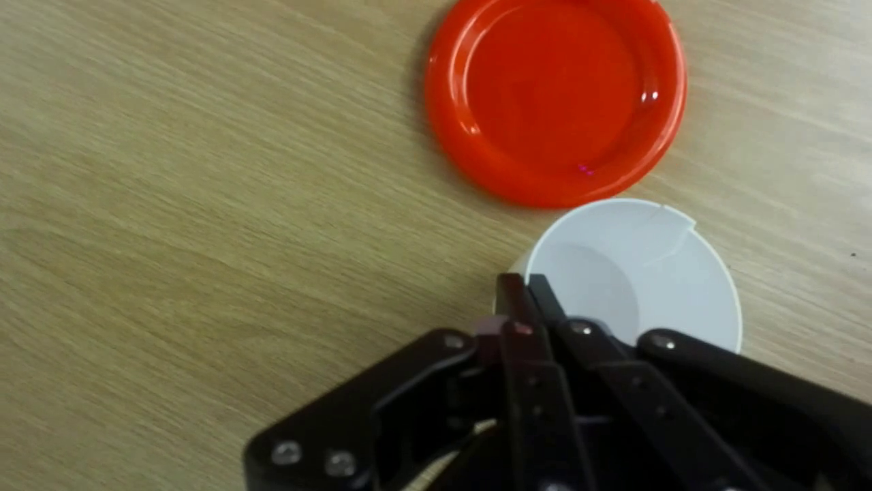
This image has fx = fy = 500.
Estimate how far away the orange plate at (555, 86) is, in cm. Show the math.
Actual size ≈ 13.3 cm
Opposite edges: (426, 103), (683, 103)
Apparent size = 683 − 426 = 257 px
Distance from the camera = focal length × actual size ÷ apparent size = 500 × 13.3 ÷ 257 = 25.9 cm
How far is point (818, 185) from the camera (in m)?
0.260
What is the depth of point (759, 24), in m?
0.269
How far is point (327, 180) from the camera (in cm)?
27.2
